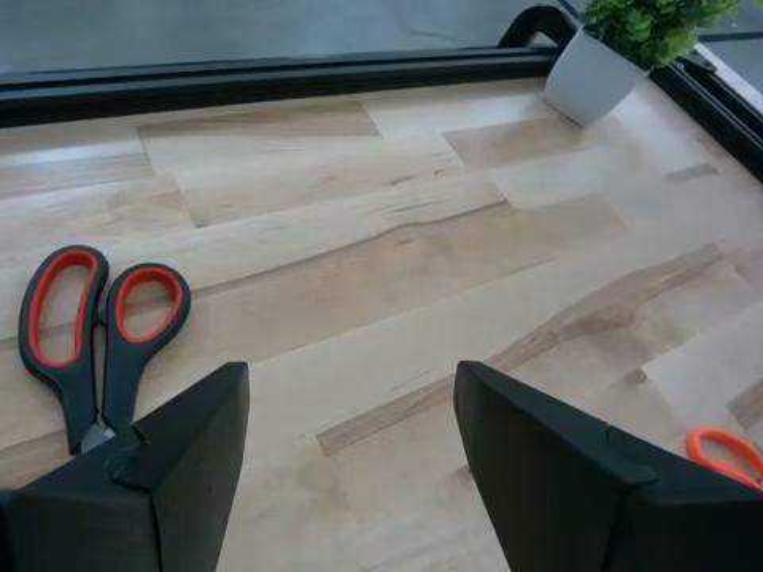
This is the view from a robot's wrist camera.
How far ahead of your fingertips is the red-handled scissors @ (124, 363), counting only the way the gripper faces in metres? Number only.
0.110
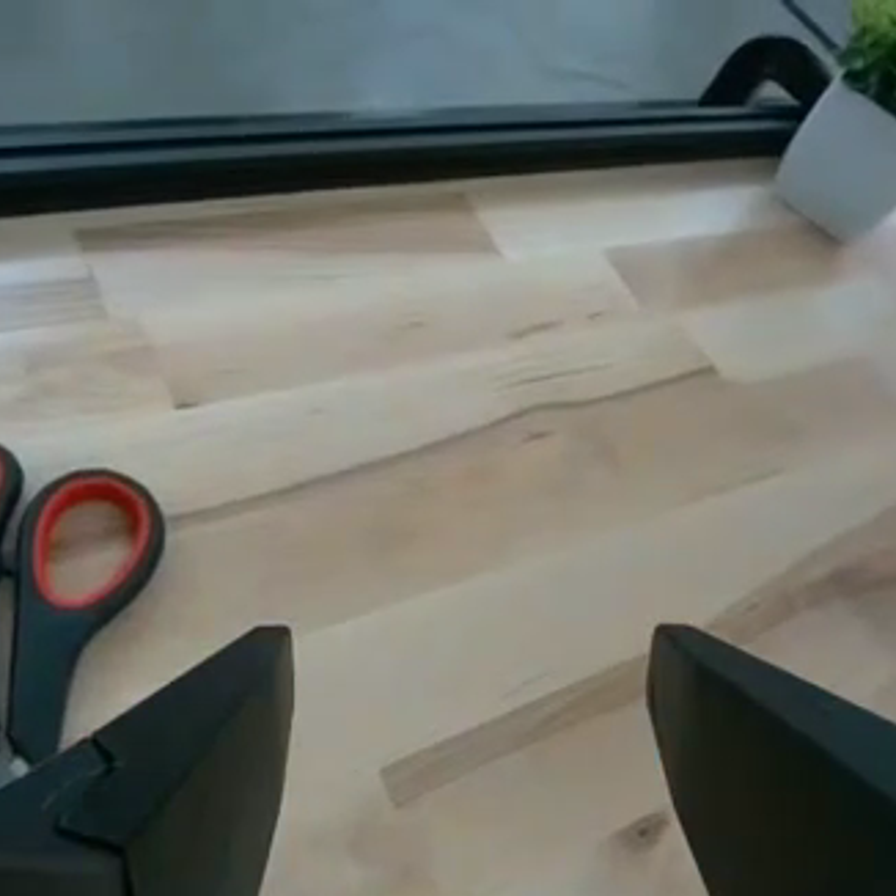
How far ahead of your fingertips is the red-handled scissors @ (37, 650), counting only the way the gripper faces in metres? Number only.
0.105
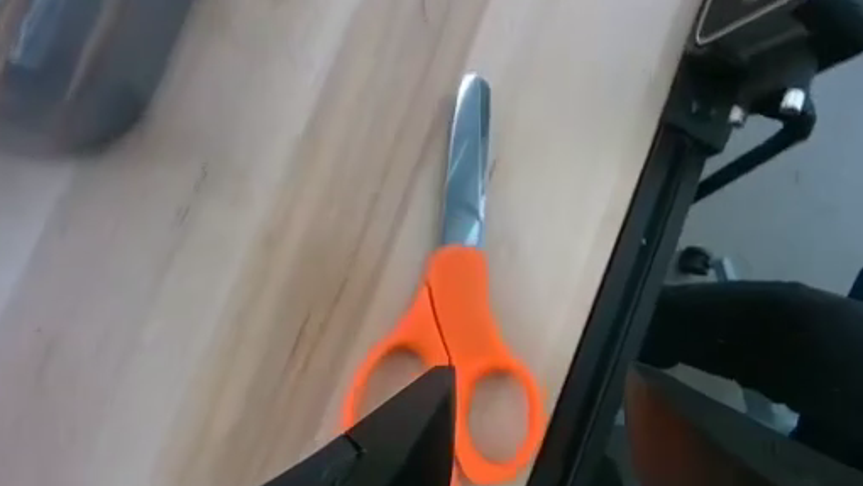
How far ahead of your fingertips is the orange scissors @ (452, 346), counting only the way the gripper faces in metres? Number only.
0.045
